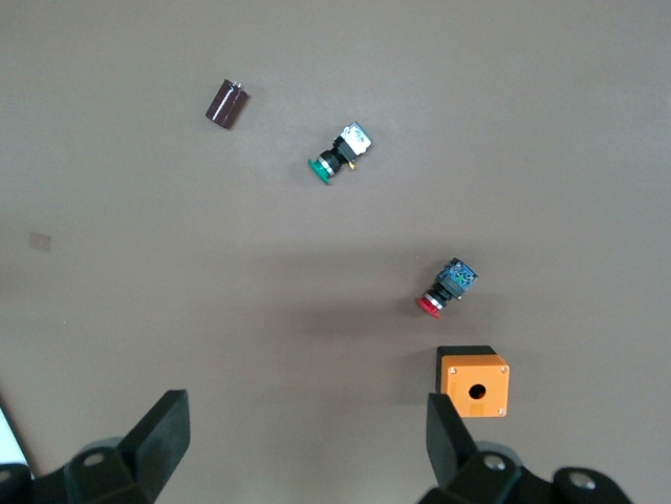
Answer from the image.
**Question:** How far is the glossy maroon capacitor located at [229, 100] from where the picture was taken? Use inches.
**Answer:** Approximately 19.1 in.

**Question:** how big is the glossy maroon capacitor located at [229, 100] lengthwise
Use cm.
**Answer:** Roughly 5.3 cm at its longest.

